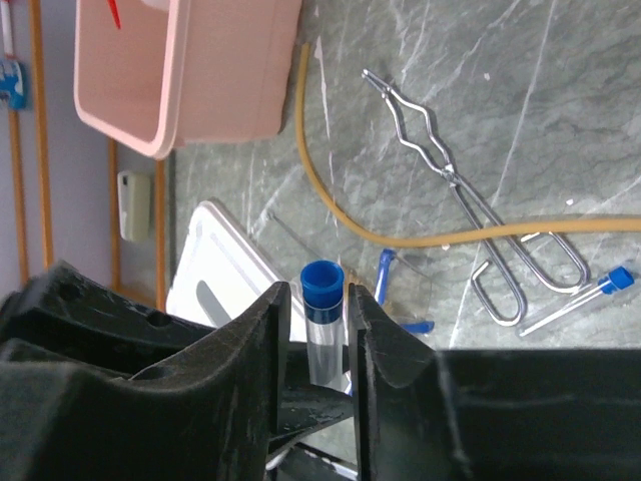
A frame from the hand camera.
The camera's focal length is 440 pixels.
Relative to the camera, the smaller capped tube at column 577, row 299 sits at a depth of 28.4 cm.
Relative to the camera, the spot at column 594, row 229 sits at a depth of 26.8 cm.
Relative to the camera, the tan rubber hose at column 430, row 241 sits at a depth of 35.3 cm.
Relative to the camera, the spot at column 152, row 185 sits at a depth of 65.6 cm.
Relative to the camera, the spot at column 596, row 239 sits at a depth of 27.2 cm.
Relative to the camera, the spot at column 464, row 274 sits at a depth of 33.9 cm.
